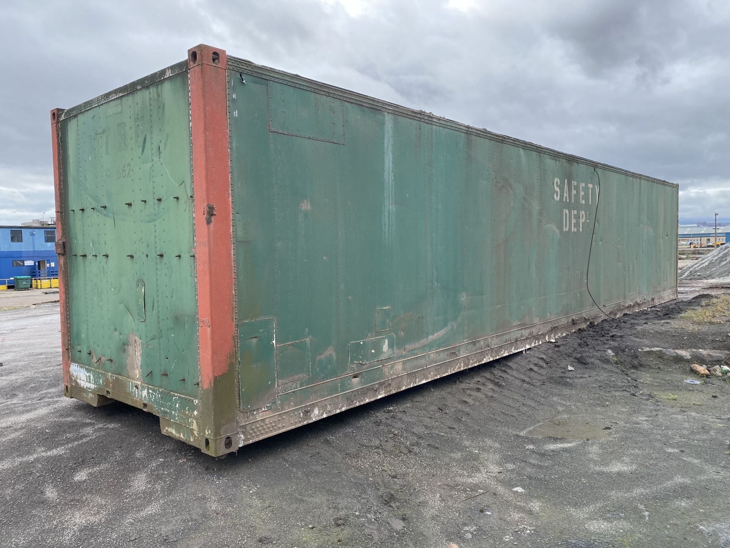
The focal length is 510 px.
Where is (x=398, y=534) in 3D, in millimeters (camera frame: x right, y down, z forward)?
(205, 1604, 3127)

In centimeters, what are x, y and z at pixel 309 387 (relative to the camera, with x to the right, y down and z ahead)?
(-48, 97, 436)

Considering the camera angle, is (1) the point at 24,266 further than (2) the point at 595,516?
Yes

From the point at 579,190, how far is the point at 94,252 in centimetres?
749

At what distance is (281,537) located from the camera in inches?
120

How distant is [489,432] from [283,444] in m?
2.00

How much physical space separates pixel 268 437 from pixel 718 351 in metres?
6.83

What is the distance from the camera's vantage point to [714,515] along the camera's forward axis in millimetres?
3322

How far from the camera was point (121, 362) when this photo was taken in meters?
4.63

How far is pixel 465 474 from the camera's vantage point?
3.98m

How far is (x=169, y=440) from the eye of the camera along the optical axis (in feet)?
14.5

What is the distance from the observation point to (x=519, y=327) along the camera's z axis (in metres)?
7.25

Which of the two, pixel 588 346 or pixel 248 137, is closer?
pixel 248 137

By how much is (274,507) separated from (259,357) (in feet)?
3.59

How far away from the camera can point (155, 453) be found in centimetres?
418

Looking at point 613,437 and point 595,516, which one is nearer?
point 595,516

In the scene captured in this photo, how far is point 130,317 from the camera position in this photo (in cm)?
450

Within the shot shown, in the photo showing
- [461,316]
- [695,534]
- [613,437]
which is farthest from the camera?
[461,316]

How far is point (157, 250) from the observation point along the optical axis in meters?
4.13

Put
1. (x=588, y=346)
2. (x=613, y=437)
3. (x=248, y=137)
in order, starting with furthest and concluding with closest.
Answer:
(x=588, y=346), (x=613, y=437), (x=248, y=137)

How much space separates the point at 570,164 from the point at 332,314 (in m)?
5.82

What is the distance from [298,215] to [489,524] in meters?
2.68

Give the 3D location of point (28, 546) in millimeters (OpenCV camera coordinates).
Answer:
(-1963, 1590, 2965)
